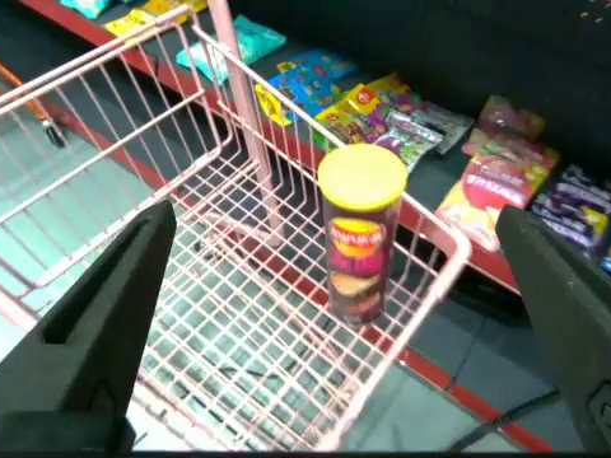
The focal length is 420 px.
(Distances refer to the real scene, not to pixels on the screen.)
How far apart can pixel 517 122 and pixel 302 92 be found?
0.403 meters

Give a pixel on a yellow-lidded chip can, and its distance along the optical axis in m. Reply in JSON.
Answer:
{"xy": [359, 235], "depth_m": 0.336}

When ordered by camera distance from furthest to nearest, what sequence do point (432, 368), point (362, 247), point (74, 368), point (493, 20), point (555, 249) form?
point (432, 368) → point (493, 20) → point (362, 247) → point (555, 249) → point (74, 368)

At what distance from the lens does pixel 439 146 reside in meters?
0.738

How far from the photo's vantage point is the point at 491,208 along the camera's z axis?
65.6 cm

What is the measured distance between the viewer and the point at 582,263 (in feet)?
0.308

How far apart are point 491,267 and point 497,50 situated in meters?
0.380

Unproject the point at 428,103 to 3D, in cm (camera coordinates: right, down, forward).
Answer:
(24.1, -24.5, 81.4)

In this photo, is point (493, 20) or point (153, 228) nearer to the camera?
point (153, 228)

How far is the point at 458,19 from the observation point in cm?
72.3

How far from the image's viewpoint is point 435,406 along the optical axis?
983 millimetres

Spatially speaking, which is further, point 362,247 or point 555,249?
point 362,247

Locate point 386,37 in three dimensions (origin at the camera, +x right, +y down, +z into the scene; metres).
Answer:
(0.160, -0.377, 0.821)

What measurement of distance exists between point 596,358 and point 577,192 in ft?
2.440

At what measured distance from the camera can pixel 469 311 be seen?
3.232ft

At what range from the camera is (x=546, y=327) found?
9.8 cm

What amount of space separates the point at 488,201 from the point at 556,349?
24.42 inches

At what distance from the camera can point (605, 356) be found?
7.6 cm
